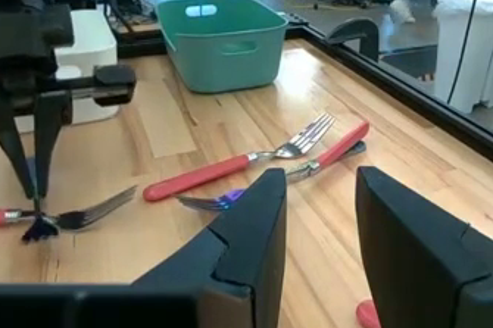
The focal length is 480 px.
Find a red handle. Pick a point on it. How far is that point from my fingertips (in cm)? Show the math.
Where the fingertips would meet: pixel (327, 184), depth ≈ 10.9 cm
Red handle: pixel (181, 183), depth ≈ 40.3 cm
Forward = object depth - fingertip depth = 40.3 - 10.9 = 29.4 cm
Right of the fingertips ≈ -9.4 cm
Down from the fingertips ≈ 4.9 cm
Straight-line distance = sqrt(forward^2 + right^2 + down^2) = sqrt(29.4^2 + (-9.4)^2 + 4.9^2) = 31.3 cm
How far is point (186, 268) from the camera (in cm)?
6.2
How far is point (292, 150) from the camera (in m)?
0.460
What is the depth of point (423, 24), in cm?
406.4
